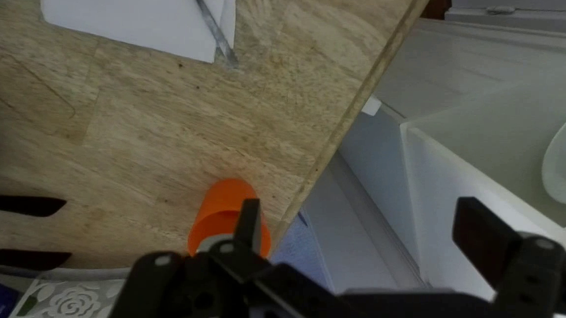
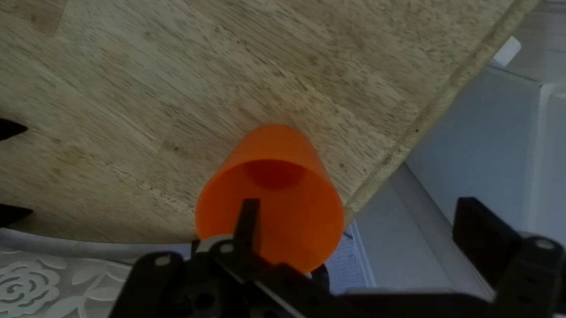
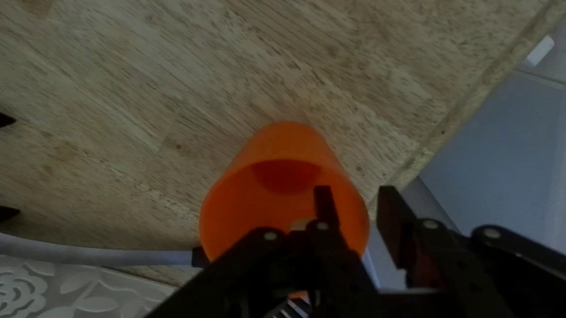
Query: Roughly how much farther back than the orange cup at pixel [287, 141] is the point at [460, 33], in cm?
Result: I'd say 2.8 centimetres.
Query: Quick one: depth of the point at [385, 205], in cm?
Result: Looks like 15.4 centimetres.
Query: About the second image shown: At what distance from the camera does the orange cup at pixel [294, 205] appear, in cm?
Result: 23.9 centimetres from the camera.
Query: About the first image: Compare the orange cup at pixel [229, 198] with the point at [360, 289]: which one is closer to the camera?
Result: Should be the orange cup at pixel [229, 198].
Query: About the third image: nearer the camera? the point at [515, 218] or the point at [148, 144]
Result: Looks like the point at [148, 144].
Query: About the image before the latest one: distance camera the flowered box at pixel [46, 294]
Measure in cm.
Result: It's roughly 26.1 centimetres from the lens.
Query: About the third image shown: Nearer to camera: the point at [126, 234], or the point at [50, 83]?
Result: the point at [50, 83]
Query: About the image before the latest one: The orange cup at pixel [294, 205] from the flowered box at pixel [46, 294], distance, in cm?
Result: Straight line: 19.1 centimetres.
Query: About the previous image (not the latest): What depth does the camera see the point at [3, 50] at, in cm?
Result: I'd say 23.6 centimetres.
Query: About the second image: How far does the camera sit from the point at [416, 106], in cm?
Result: It's roughly 24.2 centimetres from the lens.
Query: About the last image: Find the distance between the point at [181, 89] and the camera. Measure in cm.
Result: The point at [181, 89] sits about 22.3 centimetres away.
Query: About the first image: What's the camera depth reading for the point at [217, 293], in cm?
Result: 11.4 centimetres or so.
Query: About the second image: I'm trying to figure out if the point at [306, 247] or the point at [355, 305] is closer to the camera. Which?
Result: The point at [355, 305] is in front.
